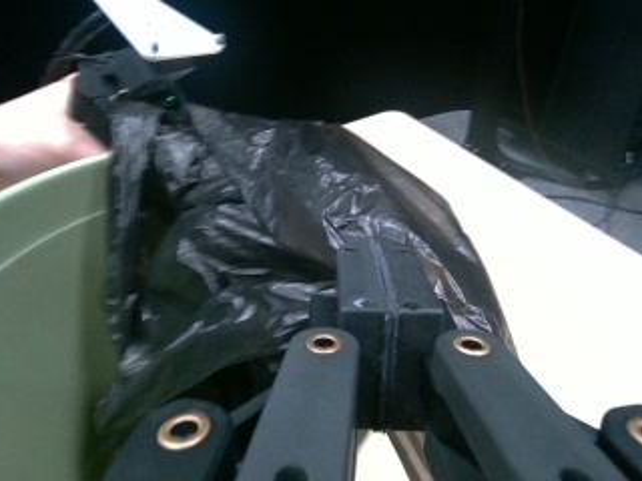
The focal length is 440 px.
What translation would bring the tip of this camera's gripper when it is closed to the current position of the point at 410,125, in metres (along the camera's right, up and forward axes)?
(0.121, 0.177, 0.531)

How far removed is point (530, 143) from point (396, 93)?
1.807 feet

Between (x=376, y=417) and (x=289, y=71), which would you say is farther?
(x=289, y=71)

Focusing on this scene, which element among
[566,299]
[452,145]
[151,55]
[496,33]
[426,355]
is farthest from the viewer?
[496,33]

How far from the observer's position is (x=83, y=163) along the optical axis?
0.244 metres

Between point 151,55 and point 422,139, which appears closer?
point 151,55

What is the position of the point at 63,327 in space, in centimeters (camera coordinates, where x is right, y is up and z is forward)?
(-15.1, -5.1, 25.7)

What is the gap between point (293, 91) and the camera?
1282 millimetres

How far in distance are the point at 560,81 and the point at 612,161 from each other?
32.8 centimetres

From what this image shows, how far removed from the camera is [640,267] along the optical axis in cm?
41.1

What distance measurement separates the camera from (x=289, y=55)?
121.5cm

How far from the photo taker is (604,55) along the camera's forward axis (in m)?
1.301

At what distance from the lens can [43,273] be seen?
0.795ft

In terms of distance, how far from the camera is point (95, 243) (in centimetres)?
26.0

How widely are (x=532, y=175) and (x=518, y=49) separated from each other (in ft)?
1.514

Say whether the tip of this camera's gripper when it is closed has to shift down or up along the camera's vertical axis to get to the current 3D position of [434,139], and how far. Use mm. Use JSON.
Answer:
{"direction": "up", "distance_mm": 148}

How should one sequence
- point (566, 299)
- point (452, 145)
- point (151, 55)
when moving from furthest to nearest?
1. point (452, 145)
2. point (566, 299)
3. point (151, 55)

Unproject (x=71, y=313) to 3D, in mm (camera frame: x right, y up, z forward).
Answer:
(-148, -43, 260)

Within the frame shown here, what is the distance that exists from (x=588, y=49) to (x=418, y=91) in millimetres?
524

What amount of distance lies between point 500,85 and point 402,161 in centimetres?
112.1

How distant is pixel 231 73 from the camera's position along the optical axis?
117.2cm

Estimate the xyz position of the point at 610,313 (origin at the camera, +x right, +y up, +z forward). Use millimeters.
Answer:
(253, -64, 374)

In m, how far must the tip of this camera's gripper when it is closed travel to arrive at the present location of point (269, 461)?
0.068

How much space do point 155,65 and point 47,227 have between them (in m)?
0.120

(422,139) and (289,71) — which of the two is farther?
(289,71)

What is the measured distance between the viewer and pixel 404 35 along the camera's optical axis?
4.378ft

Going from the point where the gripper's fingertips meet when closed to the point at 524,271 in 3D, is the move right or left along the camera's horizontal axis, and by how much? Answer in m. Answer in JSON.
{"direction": "right", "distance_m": 0.185}
